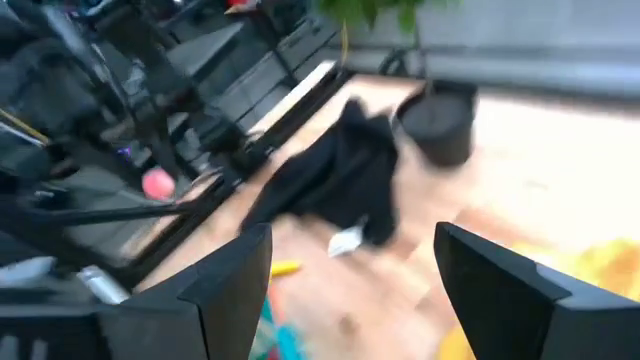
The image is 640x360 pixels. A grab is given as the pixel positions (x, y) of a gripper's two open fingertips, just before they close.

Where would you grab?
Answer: [[415, 81], [444, 76]]

